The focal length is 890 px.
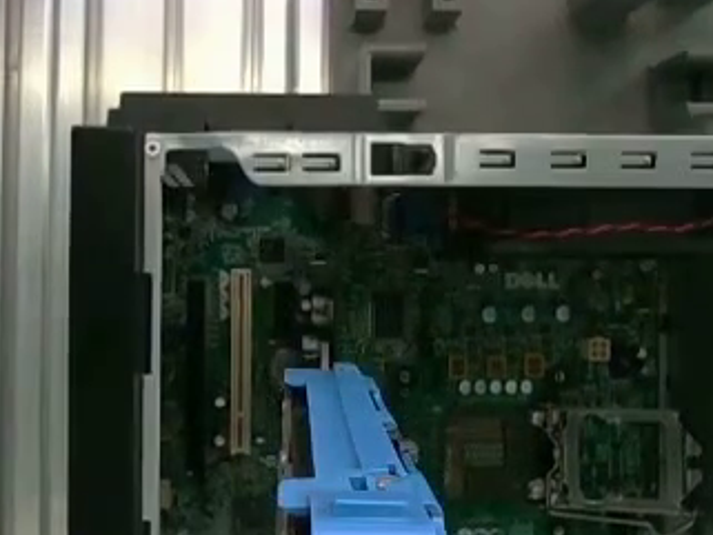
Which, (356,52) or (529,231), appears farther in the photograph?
(356,52)

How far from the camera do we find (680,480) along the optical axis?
412 millimetres

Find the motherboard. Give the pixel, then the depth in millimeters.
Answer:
(503, 336), 428 millimeters

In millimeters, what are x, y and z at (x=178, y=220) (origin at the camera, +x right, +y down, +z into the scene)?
(-84, -22, 413)

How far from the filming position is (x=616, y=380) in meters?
0.432

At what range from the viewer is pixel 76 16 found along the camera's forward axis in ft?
1.411

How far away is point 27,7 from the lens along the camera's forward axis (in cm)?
42.8

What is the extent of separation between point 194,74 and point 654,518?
0.307 meters

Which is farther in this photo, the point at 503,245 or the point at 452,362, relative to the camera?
the point at 452,362

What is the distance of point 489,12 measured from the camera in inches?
17.40

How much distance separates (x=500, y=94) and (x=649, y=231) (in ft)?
0.573

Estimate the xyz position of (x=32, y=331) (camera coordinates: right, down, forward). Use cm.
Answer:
(-16.0, 3.2, 42.6)

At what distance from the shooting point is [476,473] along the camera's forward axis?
0.425 meters

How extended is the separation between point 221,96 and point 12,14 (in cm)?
19.3

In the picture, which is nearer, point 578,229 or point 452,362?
point 578,229

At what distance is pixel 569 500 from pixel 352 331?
0.130m

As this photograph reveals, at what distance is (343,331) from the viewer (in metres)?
0.421

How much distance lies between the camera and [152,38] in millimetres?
434
